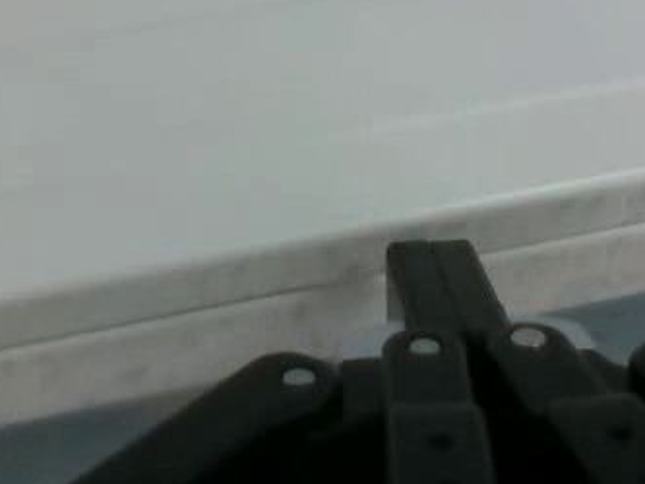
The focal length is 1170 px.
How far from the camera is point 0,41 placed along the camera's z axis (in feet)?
0.74

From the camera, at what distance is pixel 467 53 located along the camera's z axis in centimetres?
22.5

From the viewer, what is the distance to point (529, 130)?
21.8cm

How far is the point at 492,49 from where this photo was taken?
0.23m

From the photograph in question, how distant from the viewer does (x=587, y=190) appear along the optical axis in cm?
21.6

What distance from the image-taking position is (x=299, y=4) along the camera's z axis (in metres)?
0.23

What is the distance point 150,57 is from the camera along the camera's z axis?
22.3cm

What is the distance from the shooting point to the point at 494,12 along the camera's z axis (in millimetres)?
233

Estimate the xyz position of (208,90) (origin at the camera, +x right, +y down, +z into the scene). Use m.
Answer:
(-0.022, -0.029, 0.222)

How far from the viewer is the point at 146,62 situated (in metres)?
0.22
